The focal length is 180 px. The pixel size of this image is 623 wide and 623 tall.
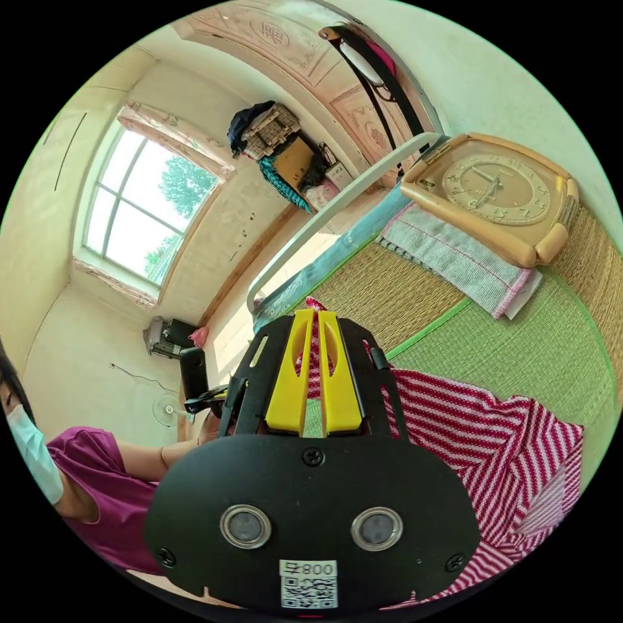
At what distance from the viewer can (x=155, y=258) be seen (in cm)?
229.8

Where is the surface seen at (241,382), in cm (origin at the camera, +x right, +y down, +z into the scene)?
(-3.0, 2.8, 7.3)

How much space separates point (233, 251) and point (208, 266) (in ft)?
1.619

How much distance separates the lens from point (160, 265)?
239.6 centimetres

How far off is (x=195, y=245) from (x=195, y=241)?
0.061 meters

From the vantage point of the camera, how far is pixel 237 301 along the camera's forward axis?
8.303ft

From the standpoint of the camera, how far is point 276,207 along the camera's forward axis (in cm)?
225.0

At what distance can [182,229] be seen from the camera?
2155mm

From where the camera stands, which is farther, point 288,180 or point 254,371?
point 288,180

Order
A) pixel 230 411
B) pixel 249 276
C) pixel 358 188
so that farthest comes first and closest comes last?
pixel 249 276 > pixel 358 188 > pixel 230 411

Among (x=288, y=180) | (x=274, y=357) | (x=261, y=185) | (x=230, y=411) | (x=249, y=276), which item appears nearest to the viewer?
(x=230, y=411)

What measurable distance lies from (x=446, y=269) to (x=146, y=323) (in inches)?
169.41

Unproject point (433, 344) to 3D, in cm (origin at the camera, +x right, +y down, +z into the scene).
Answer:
(19.1, 4.2, 24.3)

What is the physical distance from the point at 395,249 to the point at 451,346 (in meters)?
0.230

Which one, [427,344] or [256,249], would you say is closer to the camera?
[427,344]

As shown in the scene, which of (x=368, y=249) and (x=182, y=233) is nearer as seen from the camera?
(x=368, y=249)

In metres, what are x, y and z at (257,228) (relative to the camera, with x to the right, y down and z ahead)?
(-0.766, -1.306, 2.401)

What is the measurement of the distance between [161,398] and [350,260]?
3.858 m

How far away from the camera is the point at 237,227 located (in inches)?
90.46

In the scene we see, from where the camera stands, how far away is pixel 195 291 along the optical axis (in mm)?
2780

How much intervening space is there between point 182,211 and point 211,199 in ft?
1.806

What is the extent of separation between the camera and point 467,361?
0.650 ft

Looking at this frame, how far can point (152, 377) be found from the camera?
2.518m
